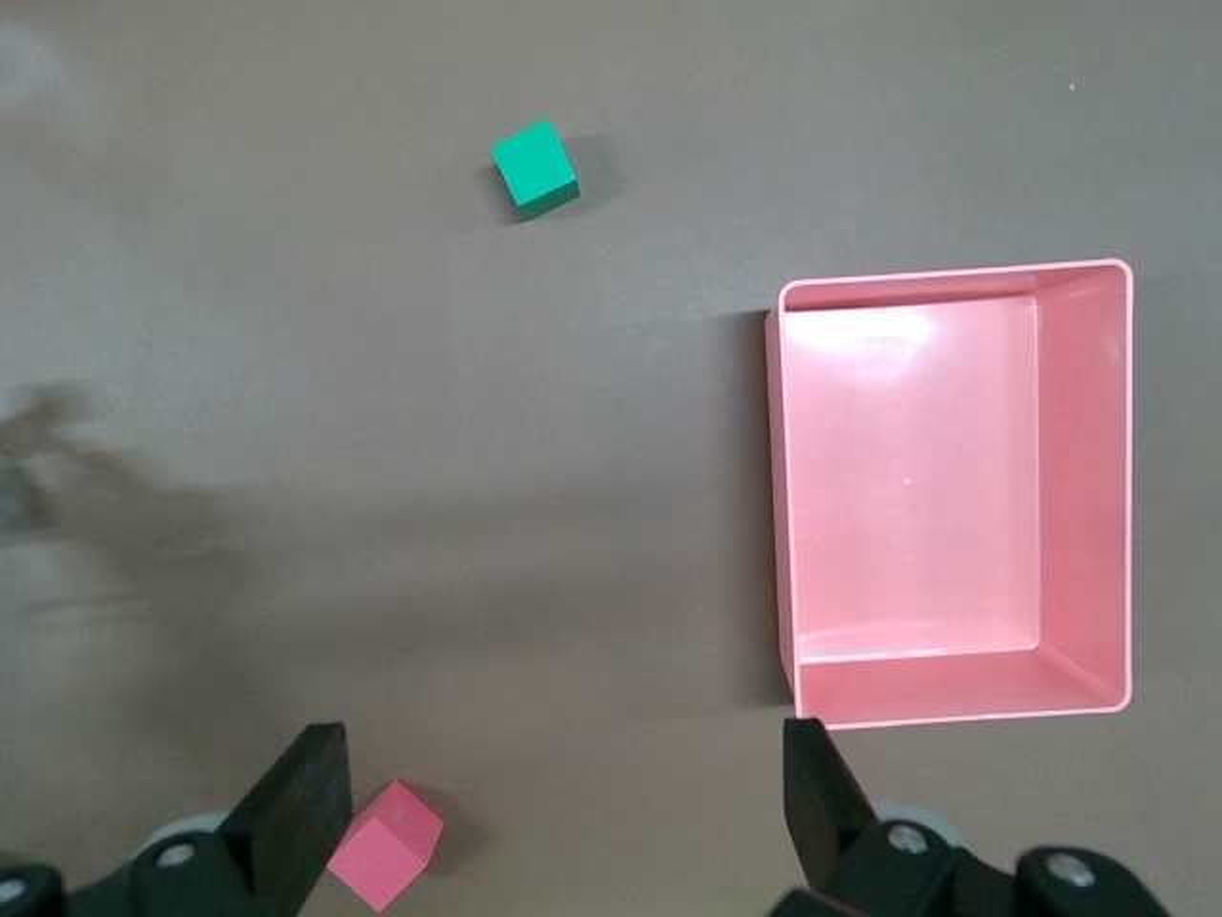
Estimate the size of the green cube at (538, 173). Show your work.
Actual size: about 6.0 cm
Edges: (519, 133), (555, 207)
Size in pixels = sqrt((555 - 519)^2 + (207 - 133)^2) = 82 px
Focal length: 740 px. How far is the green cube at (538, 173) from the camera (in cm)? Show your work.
Distance = focal length * actual size / size in pixels = 740 * 6.0 / 82 = 54.1 cm
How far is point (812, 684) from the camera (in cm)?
60.0
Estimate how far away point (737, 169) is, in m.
0.593
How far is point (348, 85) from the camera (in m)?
0.589
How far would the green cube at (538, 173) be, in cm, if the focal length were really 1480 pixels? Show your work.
Distance = focal length * actual size / size in pixels = 1480 * 6.0 / 82 = 108.3 cm
